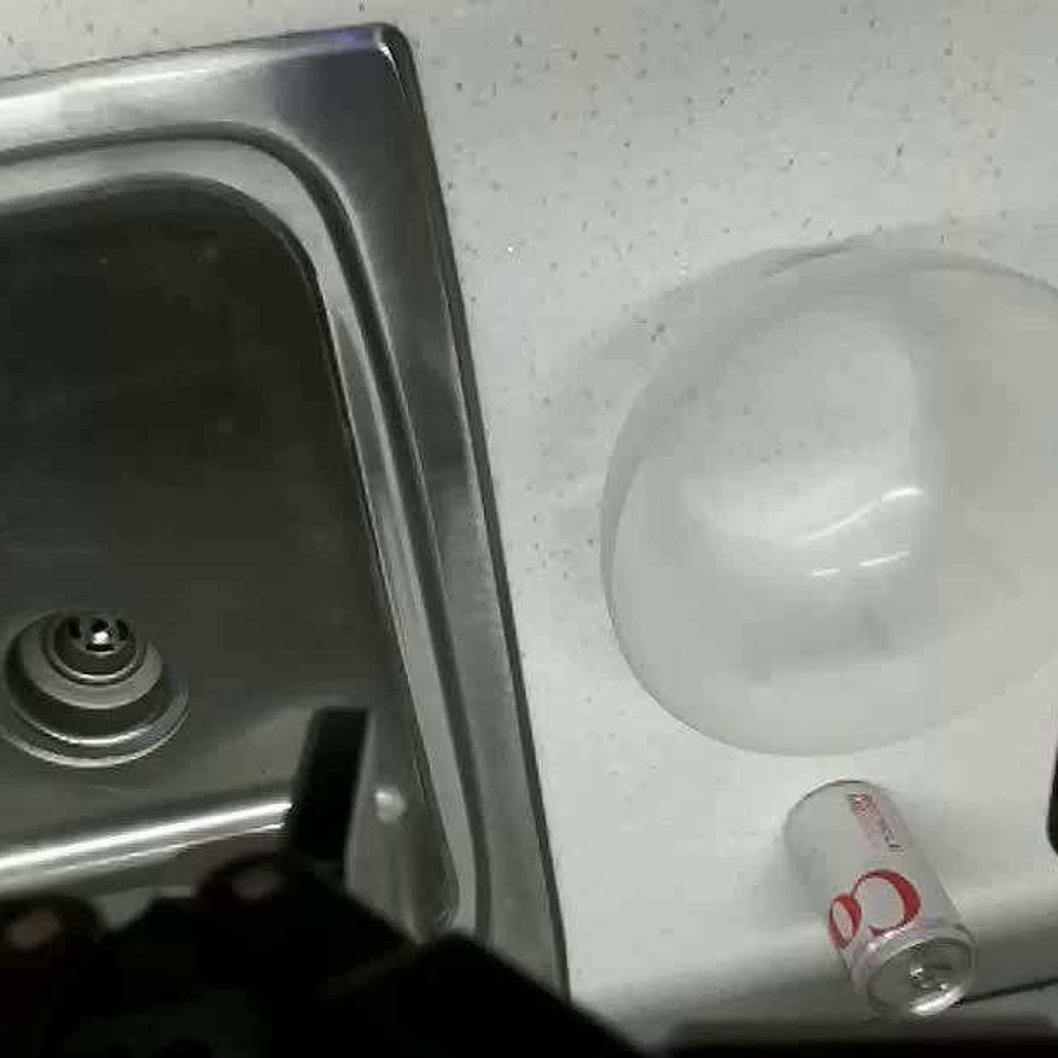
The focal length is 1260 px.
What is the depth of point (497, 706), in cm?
57.6
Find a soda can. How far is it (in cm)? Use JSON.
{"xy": [872, 892], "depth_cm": 59.0}
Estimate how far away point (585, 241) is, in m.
0.46
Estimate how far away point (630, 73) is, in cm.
43.2
